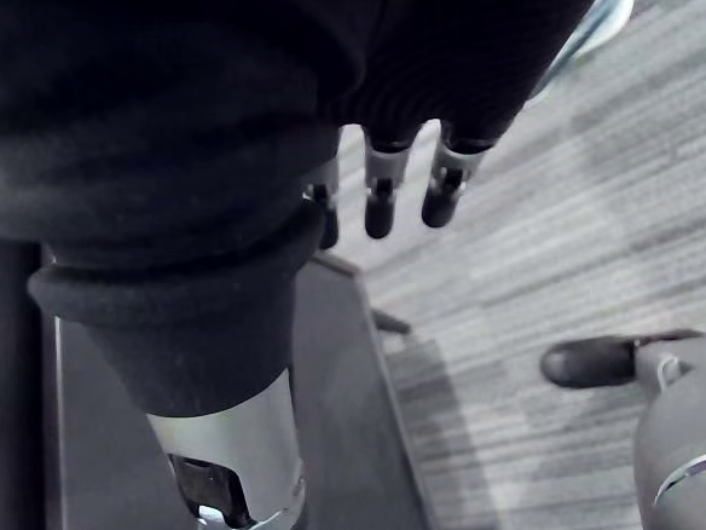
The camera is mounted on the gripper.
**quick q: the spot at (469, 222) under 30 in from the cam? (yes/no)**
yes

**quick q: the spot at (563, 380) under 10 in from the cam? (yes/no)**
no

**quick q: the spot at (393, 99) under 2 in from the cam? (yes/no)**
no

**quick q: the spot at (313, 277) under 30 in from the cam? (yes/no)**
yes

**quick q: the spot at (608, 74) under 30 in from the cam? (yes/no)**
yes

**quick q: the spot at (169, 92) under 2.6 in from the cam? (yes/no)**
yes

